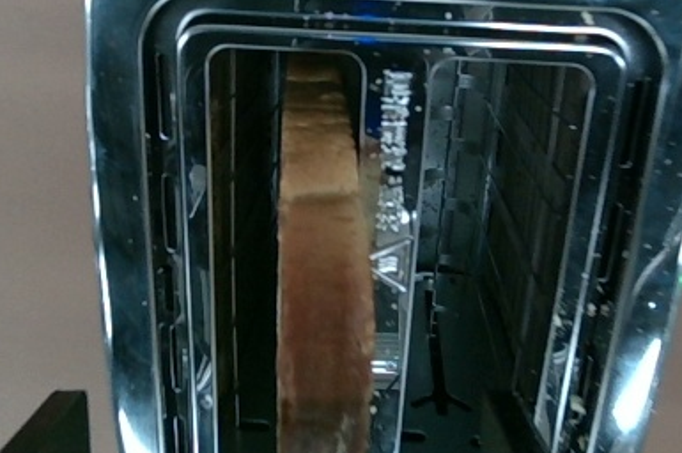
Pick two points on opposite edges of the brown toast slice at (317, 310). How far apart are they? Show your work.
True size ≈ 1.9 cm
Endpoints: (278, 309), (375, 312)
Size in the image = √((375 − 278)² + (312 − 309)²) = 97 px
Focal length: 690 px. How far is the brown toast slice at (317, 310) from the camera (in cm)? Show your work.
Distance from the camera = focal length × true size / size in the image = 690 × 1.9 / 97 = 13.5 cm
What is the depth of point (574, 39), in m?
0.152
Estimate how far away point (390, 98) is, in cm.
15.9
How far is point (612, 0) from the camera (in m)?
0.148
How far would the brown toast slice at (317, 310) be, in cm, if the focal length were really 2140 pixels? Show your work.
Distance from the camera = focal length × true size / size in the image = 2140 × 1.9 / 97 = 41.9 cm
